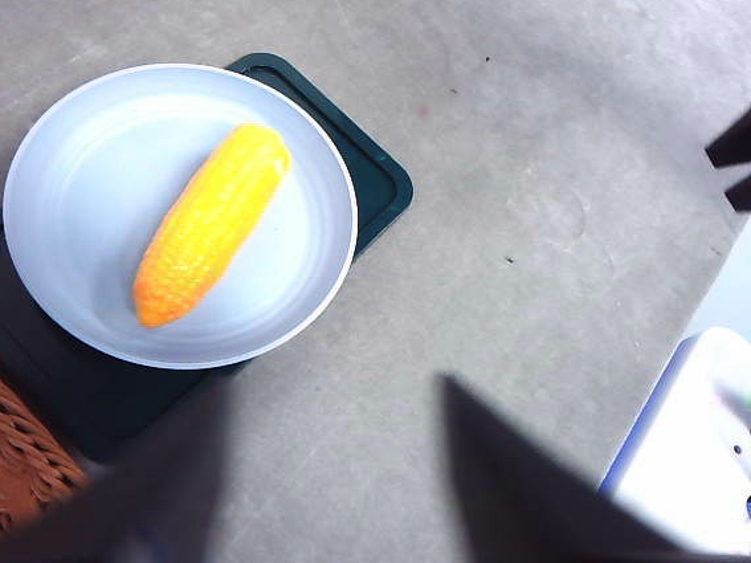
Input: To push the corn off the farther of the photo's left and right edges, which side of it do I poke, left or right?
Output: Left.
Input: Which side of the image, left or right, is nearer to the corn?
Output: Left.
